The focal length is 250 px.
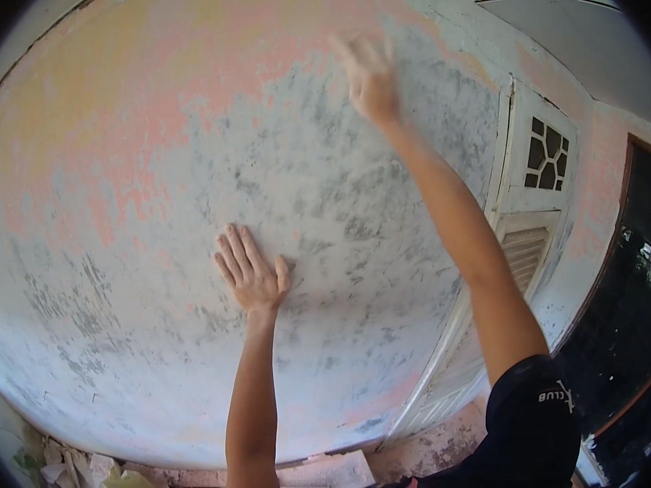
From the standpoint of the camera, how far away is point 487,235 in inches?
10.89

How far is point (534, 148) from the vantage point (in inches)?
20.39

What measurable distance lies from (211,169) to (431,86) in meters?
0.413

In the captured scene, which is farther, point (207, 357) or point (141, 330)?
point (207, 357)

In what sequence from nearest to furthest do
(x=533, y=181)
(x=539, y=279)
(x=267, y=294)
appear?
(x=267, y=294)
(x=533, y=181)
(x=539, y=279)

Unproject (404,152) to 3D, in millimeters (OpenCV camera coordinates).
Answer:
(112, -131, 325)

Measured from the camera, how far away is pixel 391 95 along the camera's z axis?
30.2 centimetres

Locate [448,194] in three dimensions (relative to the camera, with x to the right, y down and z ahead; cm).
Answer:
(16.4, -6.8, 30.0)

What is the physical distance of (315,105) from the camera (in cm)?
33.9

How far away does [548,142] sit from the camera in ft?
1.740

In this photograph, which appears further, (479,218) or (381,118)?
(381,118)

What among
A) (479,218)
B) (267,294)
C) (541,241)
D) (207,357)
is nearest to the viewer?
(479,218)

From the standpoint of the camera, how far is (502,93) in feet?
1.384

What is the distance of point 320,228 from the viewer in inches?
17.12

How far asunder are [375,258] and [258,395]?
1.114 feet

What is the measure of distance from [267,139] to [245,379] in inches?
14.18

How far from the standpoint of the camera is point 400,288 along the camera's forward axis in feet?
1.869

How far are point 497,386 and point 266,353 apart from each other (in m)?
0.340

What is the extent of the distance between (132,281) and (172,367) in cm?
26.5

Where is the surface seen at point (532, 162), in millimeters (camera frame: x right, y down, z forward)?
(630, -257, 534)

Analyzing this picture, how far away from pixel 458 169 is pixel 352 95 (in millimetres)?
298

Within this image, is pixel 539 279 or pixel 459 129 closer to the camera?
pixel 459 129

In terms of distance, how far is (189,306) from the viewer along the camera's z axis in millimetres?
419
